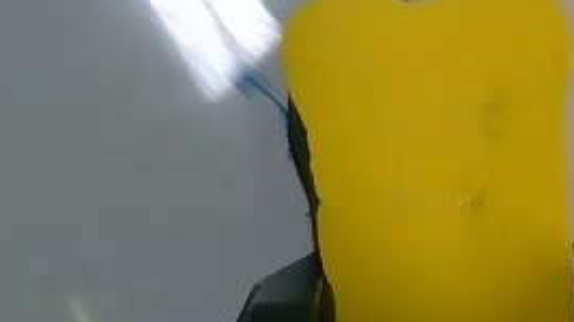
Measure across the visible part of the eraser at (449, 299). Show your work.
Real span ≈ 2.4 cm
Edge pixels: (337, 310), (572, 289)
Span in pixels = √((572 - 337)² + (310 - 289)²) = 236 px
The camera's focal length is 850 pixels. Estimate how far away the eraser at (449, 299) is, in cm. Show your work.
Distance from the camera = focal length × real span / span in pixels = 850 × 2.4 / 236 = 8.6 cm
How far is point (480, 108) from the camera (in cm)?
9.2
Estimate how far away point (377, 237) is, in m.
0.087
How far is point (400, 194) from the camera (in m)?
0.089
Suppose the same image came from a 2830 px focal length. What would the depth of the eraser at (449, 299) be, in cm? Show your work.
Distance from the camera = focal length × real span / span in pixels = 2830 × 2.4 / 236 = 28.8 cm
